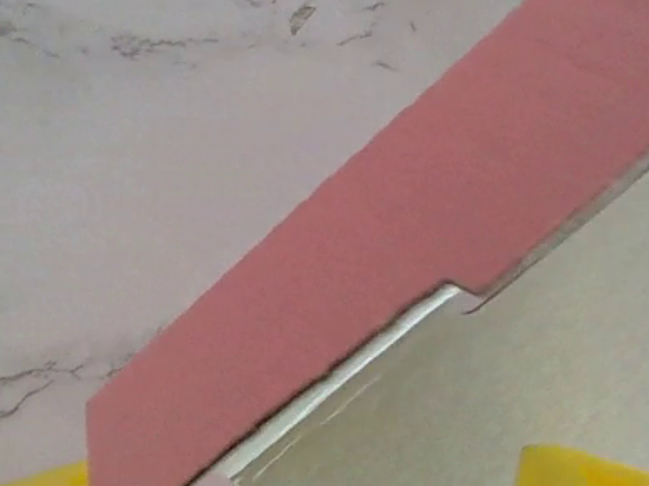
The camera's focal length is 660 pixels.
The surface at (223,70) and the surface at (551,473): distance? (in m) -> 0.145 metres
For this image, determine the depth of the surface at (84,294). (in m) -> 0.153 metres
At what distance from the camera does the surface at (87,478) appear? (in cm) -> 7.7 centimetres
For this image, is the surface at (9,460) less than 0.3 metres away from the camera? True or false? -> true
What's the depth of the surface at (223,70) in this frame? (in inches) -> 7.4 inches
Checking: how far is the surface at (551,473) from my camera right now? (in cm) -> 7.9 centimetres
